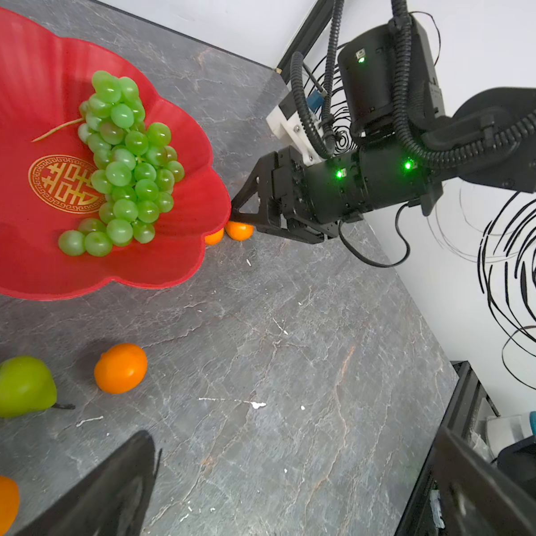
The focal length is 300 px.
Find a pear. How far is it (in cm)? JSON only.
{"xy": [18, 387], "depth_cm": 17.0}
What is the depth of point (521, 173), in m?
0.20
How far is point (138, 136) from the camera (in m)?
0.27
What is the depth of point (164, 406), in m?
0.24
